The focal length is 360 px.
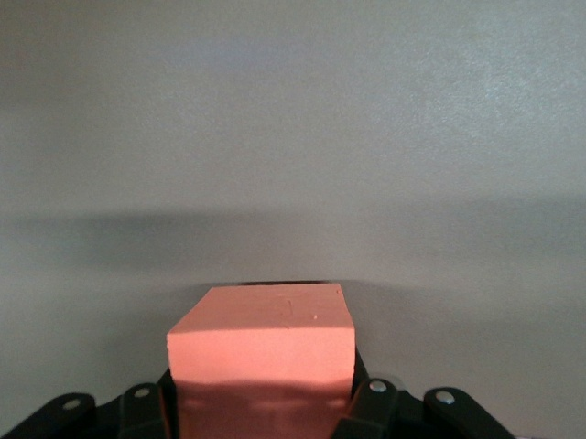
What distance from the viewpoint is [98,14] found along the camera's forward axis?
17.3 centimetres

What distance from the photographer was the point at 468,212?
176 mm

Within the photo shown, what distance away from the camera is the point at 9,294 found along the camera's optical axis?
0.201m

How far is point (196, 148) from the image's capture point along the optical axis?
0.181m

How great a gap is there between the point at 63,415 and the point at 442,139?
181mm

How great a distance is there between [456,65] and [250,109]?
3.95 inches

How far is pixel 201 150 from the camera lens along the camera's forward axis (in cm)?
18.0

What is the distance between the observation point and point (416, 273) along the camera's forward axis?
18.3 centimetres

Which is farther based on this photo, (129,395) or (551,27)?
(551,27)

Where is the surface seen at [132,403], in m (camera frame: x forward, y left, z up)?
(0.105, 0.049, -0.055)

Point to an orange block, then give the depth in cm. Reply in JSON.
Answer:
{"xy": [261, 351], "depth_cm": 10.9}

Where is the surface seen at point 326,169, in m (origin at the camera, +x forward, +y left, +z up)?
(0.178, -0.016, 0.026)

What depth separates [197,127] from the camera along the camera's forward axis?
179 millimetres

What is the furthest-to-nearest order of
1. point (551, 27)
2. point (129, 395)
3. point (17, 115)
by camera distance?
point (17, 115)
point (551, 27)
point (129, 395)

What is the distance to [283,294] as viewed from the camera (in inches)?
5.79

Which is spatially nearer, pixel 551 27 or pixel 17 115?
pixel 551 27

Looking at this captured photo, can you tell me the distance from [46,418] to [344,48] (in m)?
0.180

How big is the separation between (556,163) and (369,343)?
129 mm
